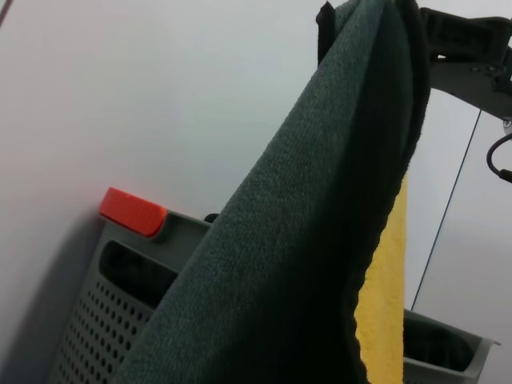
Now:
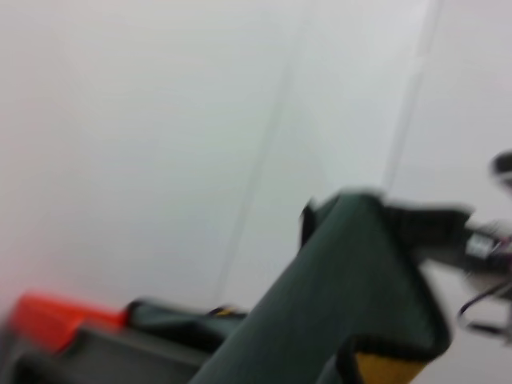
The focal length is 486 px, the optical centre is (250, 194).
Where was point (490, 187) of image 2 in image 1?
out of view
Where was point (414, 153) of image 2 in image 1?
out of view
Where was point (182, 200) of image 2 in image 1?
[267, 119]
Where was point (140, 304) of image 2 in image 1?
[217, 218]
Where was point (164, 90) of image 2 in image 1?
out of view
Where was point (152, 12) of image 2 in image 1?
out of view
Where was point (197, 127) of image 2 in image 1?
[289, 42]
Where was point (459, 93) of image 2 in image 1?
out of view
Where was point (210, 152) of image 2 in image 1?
[300, 71]
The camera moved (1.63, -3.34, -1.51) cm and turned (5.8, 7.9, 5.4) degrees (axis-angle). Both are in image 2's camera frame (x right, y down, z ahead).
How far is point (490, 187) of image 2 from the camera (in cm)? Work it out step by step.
Same point in image 1: out of view, so can't triangulate
Estimated depth ≈ 77.3 cm
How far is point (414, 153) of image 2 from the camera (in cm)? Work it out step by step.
Same point in image 1: out of view, so can't triangulate
Estimated depth ≈ 85.6 cm
